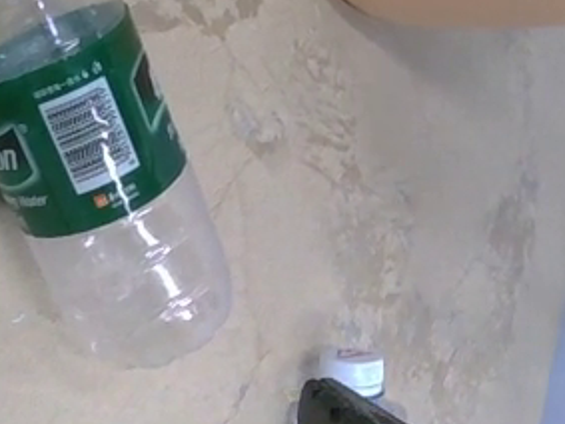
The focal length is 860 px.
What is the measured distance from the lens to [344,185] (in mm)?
494

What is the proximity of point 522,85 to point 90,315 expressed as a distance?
1.573 feet

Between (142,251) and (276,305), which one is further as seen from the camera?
(276,305)

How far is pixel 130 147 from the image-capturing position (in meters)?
0.27

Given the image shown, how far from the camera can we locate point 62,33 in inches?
9.85

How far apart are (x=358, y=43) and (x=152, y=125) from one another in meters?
0.24

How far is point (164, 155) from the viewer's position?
0.916 feet

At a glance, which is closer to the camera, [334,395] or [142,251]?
[334,395]

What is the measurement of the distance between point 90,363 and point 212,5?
16.7cm

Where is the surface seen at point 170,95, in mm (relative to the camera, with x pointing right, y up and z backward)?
(-49, 50, -372)

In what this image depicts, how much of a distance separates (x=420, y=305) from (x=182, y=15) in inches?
11.23

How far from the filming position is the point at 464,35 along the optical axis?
603 millimetres

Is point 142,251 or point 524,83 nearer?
point 142,251

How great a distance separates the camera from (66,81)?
9.87 inches

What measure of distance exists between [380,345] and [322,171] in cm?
13.0

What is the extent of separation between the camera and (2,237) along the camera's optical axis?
0.991 feet

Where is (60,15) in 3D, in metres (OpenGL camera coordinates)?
(-0.066, 0.058, -0.250)

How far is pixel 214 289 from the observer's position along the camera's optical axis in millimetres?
314

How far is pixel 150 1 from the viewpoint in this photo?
35.8 cm

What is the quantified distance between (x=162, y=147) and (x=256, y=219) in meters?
0.16

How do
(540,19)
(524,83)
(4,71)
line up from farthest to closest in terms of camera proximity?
(524,83), (540,19), (4,71)

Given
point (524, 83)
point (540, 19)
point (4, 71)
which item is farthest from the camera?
point (524, 83)

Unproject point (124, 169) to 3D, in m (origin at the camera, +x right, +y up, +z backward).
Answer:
(-0.050, 0.013, -0.267)
